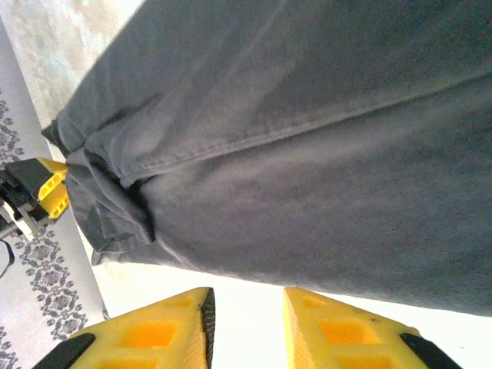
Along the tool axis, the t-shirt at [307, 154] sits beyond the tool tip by 3 inches.
